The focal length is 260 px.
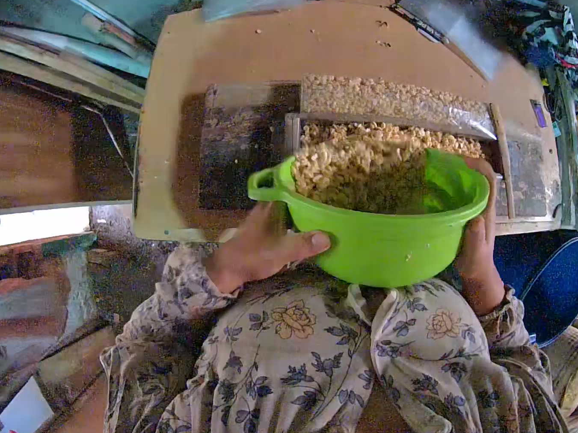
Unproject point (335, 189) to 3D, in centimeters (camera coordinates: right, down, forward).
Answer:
(5.4, -3.1, 30.1)

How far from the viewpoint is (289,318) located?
0.202m

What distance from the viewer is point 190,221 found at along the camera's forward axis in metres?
0.446

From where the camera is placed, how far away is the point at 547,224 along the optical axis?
41.4 cm

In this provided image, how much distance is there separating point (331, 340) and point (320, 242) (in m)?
0.076

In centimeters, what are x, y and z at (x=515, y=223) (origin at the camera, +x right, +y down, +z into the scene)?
(51.4, 1.5, 43.9)

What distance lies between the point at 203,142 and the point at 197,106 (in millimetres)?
70

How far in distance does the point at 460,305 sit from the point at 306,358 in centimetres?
15.1

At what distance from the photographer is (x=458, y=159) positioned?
0.246 m

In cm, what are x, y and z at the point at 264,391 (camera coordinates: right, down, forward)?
(-2.1, 12.1, 15.4)

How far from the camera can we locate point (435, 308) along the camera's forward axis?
0.626 feet

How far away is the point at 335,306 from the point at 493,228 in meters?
0.178

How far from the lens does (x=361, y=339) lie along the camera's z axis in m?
0.177

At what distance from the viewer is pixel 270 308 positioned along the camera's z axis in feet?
0.708

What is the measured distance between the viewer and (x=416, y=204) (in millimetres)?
316

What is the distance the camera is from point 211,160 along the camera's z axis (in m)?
0.419
